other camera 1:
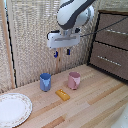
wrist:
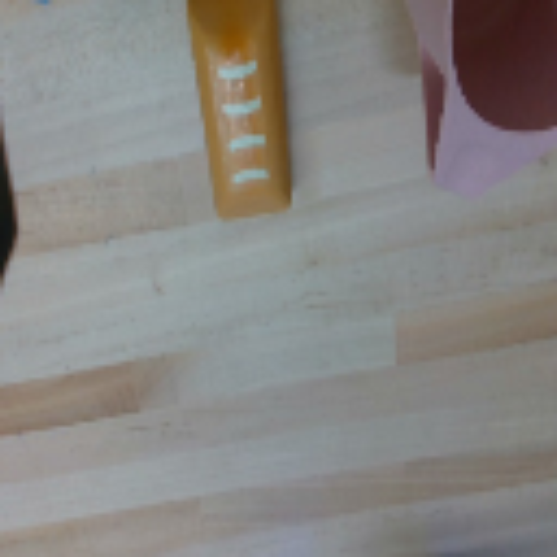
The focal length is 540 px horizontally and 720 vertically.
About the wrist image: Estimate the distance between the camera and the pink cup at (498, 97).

Roughly 25.6 cm.

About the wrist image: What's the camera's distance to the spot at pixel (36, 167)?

Roughly 33.0 cm.

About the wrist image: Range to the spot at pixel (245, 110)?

Roughly 29.2 cm.

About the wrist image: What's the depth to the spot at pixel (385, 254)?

Roughly 35.8 cm.

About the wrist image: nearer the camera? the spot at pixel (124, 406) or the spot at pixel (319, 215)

The spot at pixel (319, 215).

